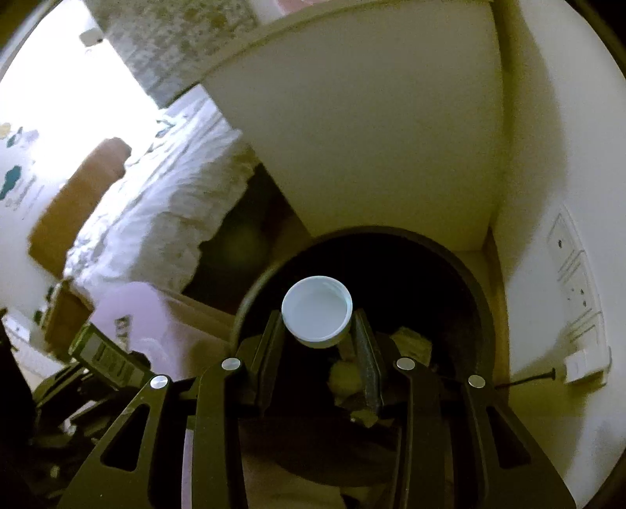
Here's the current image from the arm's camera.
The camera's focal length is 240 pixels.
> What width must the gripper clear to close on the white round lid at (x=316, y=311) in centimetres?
3.5
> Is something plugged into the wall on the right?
Yes, a white plug.
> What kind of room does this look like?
It looks like a bedroom.
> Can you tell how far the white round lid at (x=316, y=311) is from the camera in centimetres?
11.8
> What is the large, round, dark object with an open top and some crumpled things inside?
It is a trash bin.
